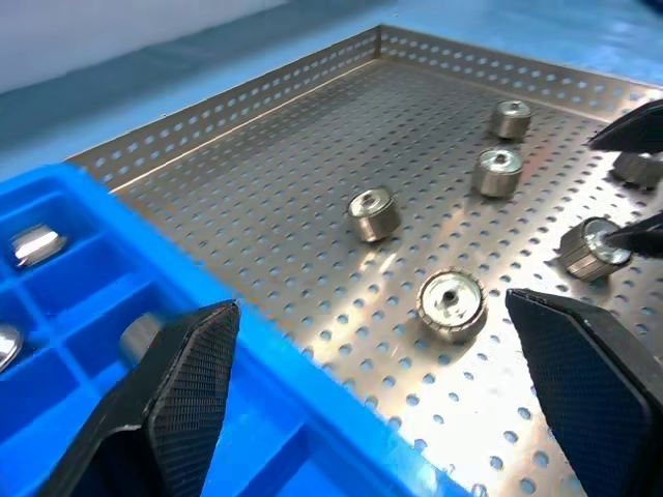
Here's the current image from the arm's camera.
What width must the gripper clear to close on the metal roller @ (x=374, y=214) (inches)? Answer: Around 1.4 in, I'd say.
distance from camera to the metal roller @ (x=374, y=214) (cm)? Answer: It's about 29.3 cm away.
